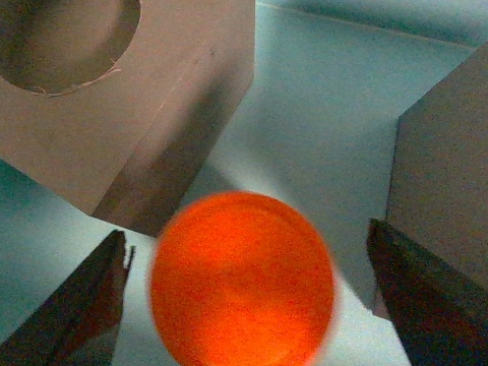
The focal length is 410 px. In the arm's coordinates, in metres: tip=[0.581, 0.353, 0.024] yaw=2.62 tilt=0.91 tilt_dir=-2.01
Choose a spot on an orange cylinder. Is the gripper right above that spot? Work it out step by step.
Orange cylinder: pixel (239, 285)
Going straight down, the gripper lands at: (228, 235)
Gap right in the image ≈ 0.002 m
Gap up in the image ≈ -0.012 m
Image right, in the arm's axes = (cos(yaw), sin(yaw)) = (cos(2.62), sin(2.62)) = (-0.867, 0.498)
Image up, in the arm's axes = (-sin(yaw), cos(yaw)) = (-0.498, -0.867)
Move = gap right × image right + gap up × image up = 0.002 × (-0.867, 0.498) + (-0.012) × (-0.498, -0.867) = (0.004, 0.011) m
New position = tip + move = (0.581, 0.353) + (0.004, 0.011) = (0.585, 0.364) m
Length of the move = √(0.004² + 0.011²) = 0.012 m
Lined up (within 0.02 m)? 0.012 < 0.02, so yes
